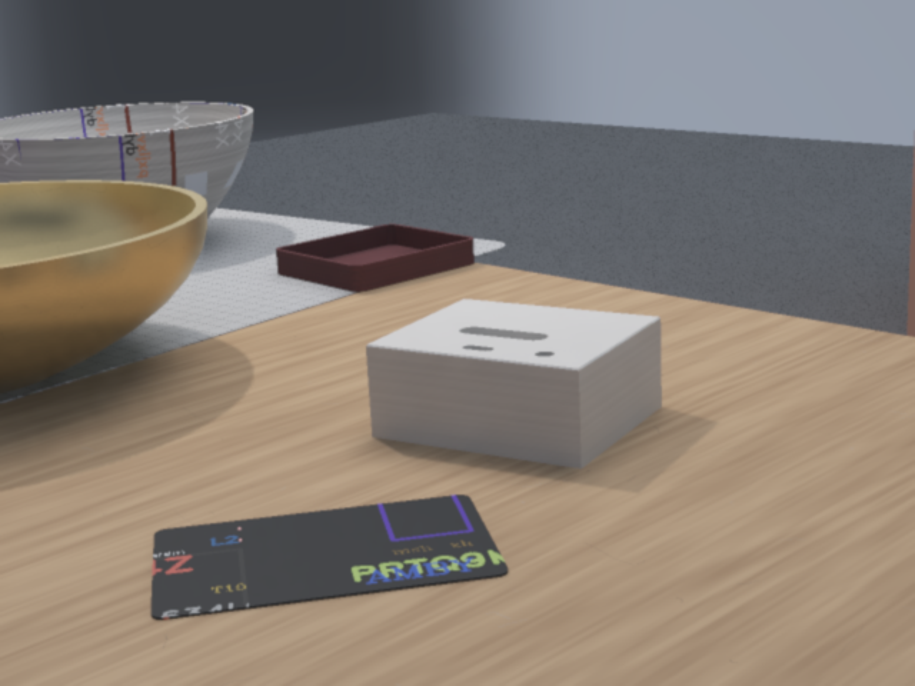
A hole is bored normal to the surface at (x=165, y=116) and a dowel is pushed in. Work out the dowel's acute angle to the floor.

9°

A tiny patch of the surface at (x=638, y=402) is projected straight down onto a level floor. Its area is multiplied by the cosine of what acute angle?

90°

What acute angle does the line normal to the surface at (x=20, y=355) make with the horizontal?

50°

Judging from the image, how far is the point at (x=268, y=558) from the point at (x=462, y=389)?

0.092 m

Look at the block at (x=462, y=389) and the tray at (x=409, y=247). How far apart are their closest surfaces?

0.148 m

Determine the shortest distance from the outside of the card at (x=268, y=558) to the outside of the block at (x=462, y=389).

0.032 m

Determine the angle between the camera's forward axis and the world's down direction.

74°

